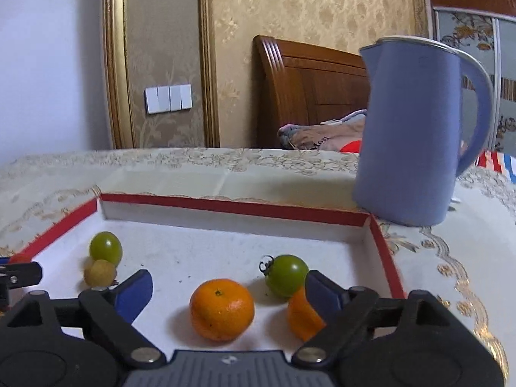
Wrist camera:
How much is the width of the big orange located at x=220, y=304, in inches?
Best guess: 1.6 in.
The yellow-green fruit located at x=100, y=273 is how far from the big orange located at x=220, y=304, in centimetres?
Roughly 11.1 cm in a straight line.
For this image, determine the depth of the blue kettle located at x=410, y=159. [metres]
About 0.281 m from the camera.
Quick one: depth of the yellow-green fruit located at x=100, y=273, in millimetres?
212 mm or so.
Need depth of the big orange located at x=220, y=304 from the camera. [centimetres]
Around 16.6 cm.
